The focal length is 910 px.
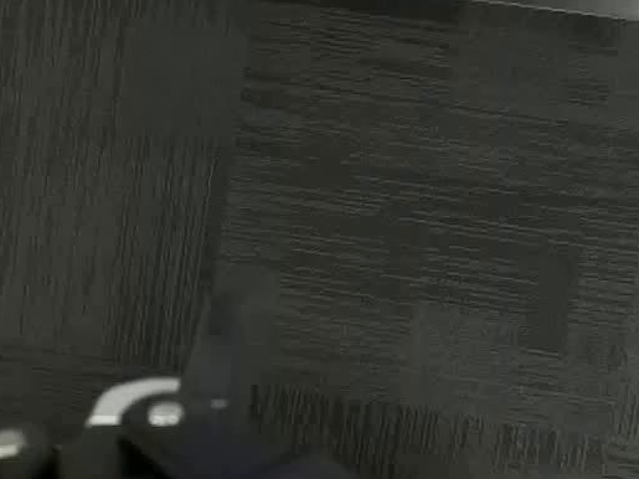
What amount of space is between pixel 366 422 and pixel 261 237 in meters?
0.33

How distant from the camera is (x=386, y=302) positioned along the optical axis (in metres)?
1.40

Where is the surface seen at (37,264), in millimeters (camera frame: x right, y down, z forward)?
(-443, 40, 1436)

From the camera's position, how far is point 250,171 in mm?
1402

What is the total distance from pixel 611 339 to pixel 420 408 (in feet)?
1.02

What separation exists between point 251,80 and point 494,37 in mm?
373

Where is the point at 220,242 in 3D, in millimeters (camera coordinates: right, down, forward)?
(-154, 5, 1413)

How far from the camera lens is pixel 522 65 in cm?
136.5

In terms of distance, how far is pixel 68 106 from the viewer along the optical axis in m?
1.41

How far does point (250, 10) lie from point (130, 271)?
0.44 metres

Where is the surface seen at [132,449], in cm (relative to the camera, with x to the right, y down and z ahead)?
(-2.3, 2.6, 11.1)

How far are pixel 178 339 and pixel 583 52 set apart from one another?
2.489ft

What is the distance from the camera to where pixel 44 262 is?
143.5 cm

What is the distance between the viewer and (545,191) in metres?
1.38

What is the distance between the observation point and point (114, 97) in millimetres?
1408

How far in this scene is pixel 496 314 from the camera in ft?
4.57

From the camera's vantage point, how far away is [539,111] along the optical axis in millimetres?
1367

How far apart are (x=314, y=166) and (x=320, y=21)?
0.22 metres
